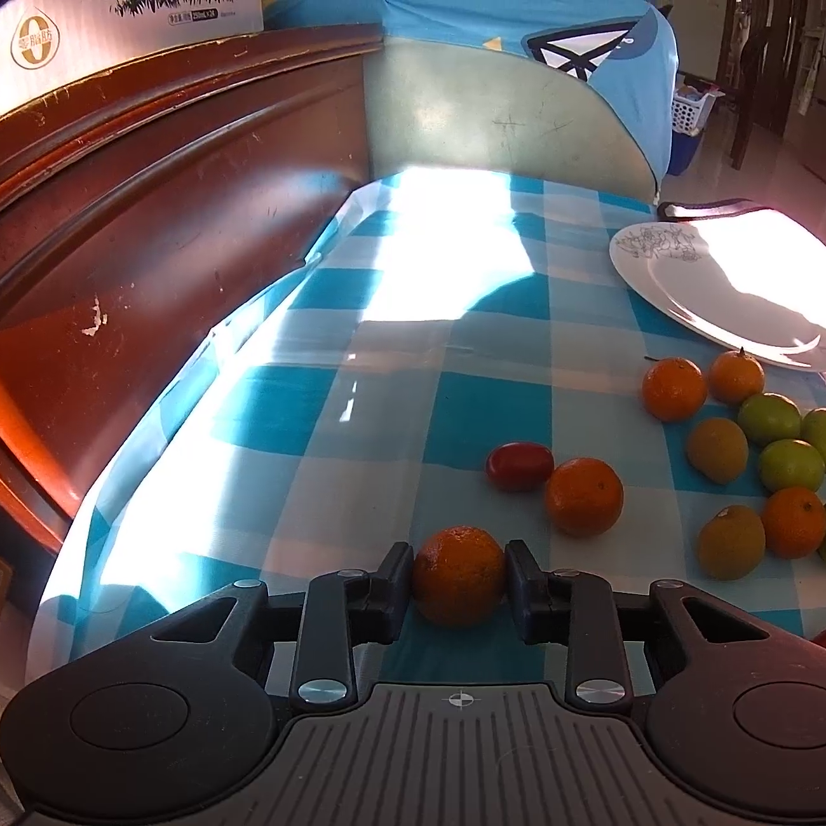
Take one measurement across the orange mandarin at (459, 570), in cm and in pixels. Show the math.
Real span ≈ 3.0 cm
Edge pixels: (459, 525), (459, 626)
Span in pixels = 626 − 525 = 101 px
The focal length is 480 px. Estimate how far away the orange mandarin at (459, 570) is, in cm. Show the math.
Depth = focal length × real span / span in pixels = 480 × 3.0 / 101 = 14.3 cm
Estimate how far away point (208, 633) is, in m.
0.076
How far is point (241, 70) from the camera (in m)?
0.172
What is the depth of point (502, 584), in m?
0.134
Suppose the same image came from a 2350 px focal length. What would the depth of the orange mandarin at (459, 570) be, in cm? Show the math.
Depth = focal length × real span / span in pixels = 2350 × 3.0 / 101 = 69.8 cm
